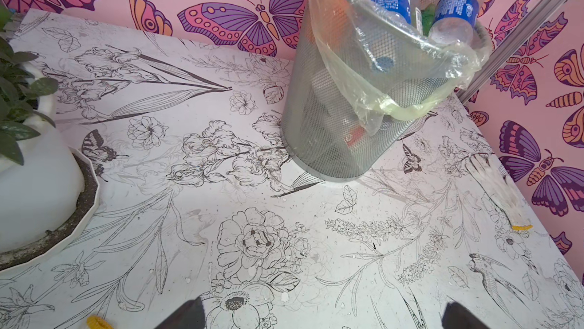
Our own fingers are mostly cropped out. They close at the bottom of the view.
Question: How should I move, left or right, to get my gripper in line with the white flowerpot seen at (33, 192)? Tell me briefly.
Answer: Left, no doubt.

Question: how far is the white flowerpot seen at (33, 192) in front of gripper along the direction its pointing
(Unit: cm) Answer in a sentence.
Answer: The white flowerpot seen at (33, 192) is 15 cm ahead.

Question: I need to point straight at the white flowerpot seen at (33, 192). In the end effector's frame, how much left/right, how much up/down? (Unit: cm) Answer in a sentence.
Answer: To center the white flowerpot seen at (33, 192) on the tool axis, the gripper moves 29 cm to the left and 3 cm down.

